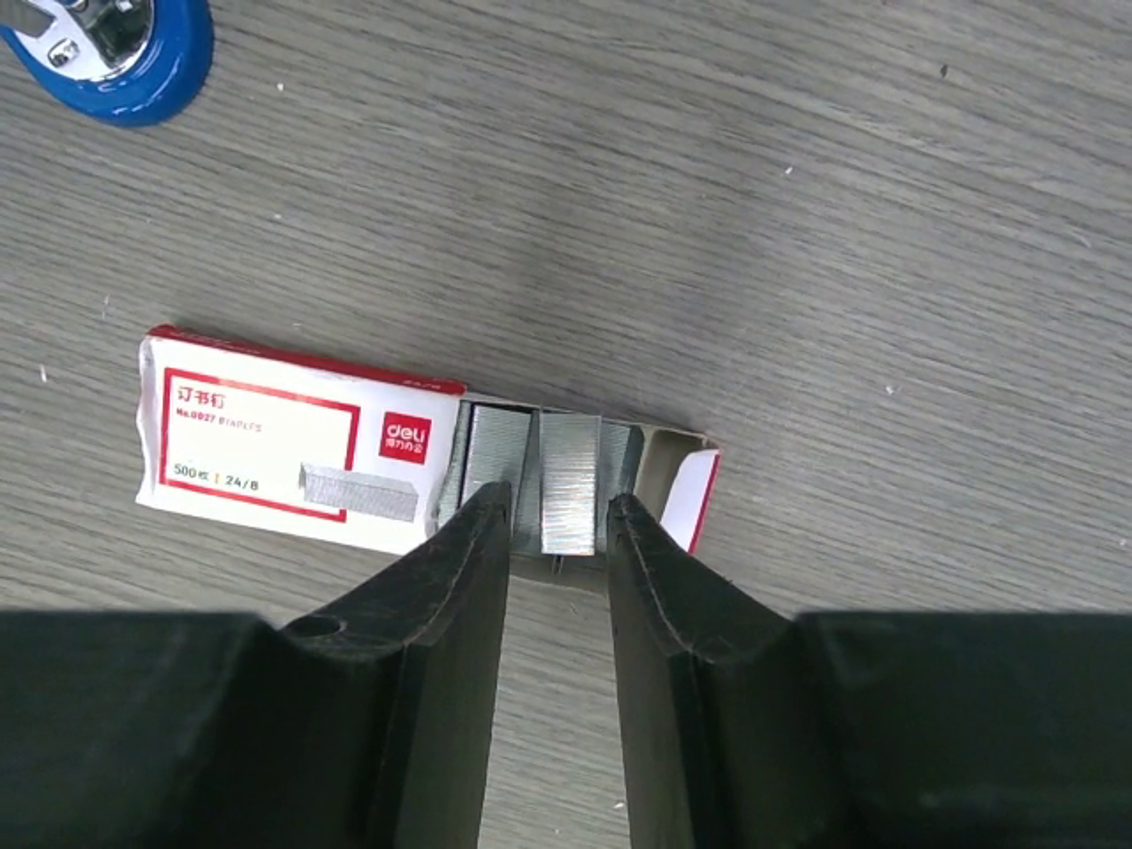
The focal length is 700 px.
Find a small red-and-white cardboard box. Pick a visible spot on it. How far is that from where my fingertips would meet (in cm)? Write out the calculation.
Where the fingertips would meet: pixel (555, 507), depth ≈ 14.9 cm
Small red-and-white cardboard box: pixel (237, 416), depth ≈ 14.6 cm
Forward = object depth − fingertip depth = 14.6 − 14.9 = -0.3 cm
Right of the fingertips ≈ -6.7 cm
Down from the fingertips ≈ -2.0 cm
Total distance = √(forward² + right² + down²) = √((-0.3)² + (-6.7)² + (-2.0)²) = 7.0 cm
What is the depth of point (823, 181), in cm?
14.4
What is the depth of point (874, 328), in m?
0.151
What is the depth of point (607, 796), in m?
0.182
